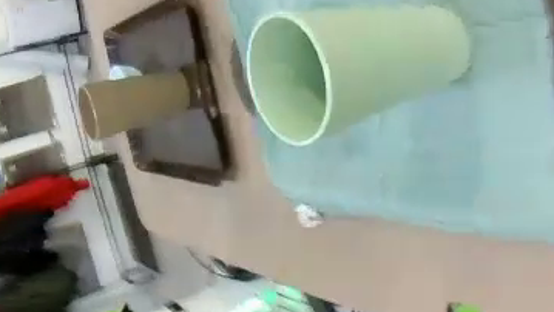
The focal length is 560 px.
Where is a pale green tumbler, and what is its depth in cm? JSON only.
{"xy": [329, 68], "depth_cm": 31.8}
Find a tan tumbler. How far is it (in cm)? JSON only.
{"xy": [124, 104], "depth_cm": 77.5}
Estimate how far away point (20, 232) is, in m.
3.794
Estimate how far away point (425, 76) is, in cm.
38.5
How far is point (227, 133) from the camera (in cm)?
79.5
